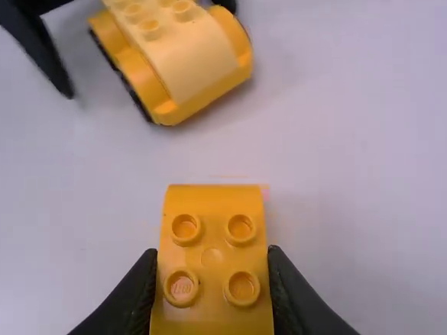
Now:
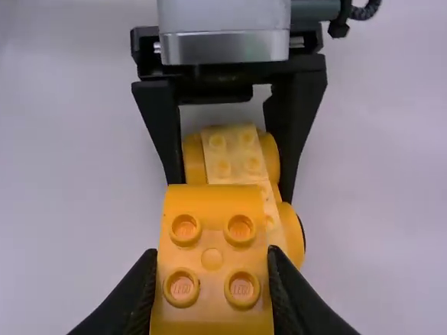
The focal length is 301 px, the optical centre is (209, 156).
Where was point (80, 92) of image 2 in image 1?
[4, 39]
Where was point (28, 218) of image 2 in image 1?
out of view
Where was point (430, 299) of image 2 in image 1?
[410, 84]
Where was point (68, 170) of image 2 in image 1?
[0, 105]
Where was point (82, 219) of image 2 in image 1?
[18, 139]
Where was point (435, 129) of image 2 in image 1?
out of view
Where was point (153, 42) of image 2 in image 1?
out of view
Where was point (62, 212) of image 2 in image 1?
out of view
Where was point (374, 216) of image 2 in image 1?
[329, 32]
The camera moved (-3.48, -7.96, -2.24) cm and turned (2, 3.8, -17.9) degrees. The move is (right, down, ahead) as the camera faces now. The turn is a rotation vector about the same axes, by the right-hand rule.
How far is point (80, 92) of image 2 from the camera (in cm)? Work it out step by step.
Match in image 1: (4, 39)
Lens distortion: small
Without the rotation = (4, 39) rotated by (-2, -3.8, 17.9) degrees = (24, -16)
Parallax in y = -16 - 92 = -108 px
Pixels from centre = -16 - 156 = -172 px
Depth = (focal length × move down - pixels from centre × move ahead) / parallax = (301 × (-7.96) - (-172) × (-2.24)) / (-108) = (-2395.96 - 385.28) / (-108) = -2781.24 / (-108) = 25.8 cm
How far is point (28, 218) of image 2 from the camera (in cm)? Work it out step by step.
Match in image 1: out of view, so can't triangulate
Estimated depth ≈ 18.9 cm
